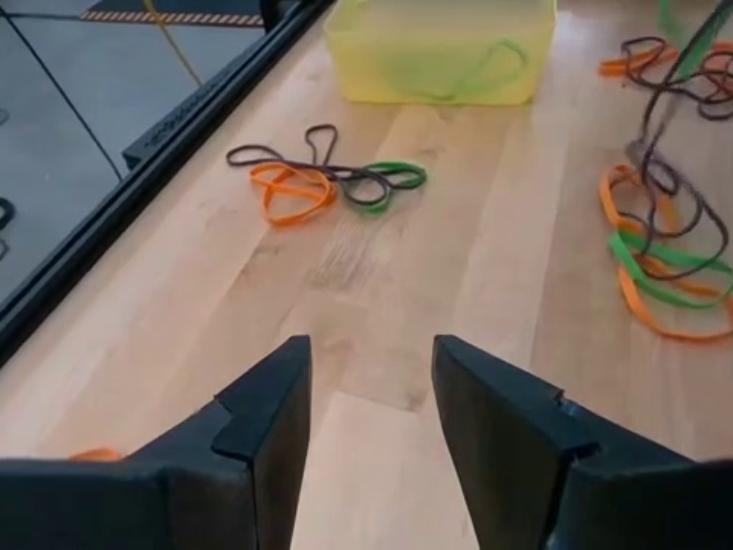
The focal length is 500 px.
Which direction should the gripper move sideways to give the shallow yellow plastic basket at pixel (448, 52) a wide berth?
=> left
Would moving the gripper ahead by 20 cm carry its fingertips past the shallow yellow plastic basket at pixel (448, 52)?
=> no
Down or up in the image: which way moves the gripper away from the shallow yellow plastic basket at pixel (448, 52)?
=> down
